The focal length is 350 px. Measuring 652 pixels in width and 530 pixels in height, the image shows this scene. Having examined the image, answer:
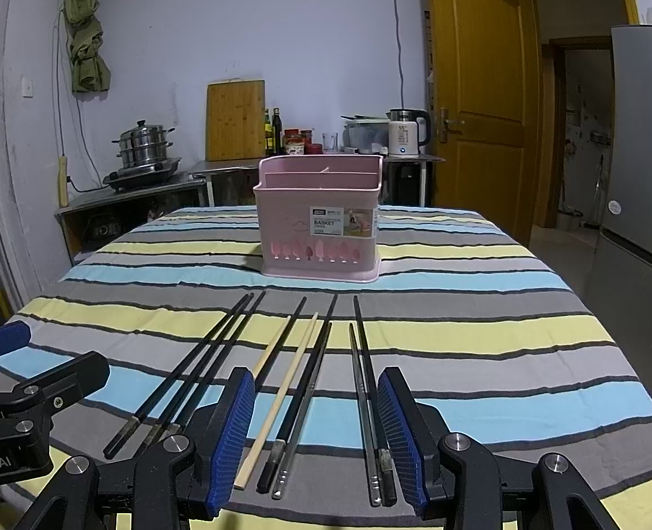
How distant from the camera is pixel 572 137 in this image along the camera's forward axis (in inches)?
111.81

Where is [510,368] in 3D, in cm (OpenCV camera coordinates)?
(15.4, 8.3, 24.8)

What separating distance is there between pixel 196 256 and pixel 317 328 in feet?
0.866

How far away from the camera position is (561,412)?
19.5cm

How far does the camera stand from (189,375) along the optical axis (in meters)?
0.255

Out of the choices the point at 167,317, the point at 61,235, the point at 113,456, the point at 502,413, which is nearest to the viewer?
the point at 113,456

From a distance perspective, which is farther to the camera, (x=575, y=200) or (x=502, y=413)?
(x=575, y=200)

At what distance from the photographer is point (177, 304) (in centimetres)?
36.2

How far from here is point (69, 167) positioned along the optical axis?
1307 mm

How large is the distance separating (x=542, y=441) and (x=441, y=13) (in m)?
1.926

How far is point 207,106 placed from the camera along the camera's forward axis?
5.353ft

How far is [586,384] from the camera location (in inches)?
8.46

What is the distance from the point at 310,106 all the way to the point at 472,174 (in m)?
0.966

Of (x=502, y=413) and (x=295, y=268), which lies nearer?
(x=502, y=413)

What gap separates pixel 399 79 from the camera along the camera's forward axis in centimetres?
180.7

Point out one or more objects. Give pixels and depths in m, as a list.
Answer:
- pale chopstick (280, 397): 0.237 m
- black chopsticks (170, 379): 0.250 m
- kettle (406, 130): 1.483 m
- pink utensil basket (320, 220): 0.386 m

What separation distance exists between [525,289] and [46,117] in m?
1.800

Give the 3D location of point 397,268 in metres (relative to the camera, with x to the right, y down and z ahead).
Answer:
(0.090, 0.004, 0.430)
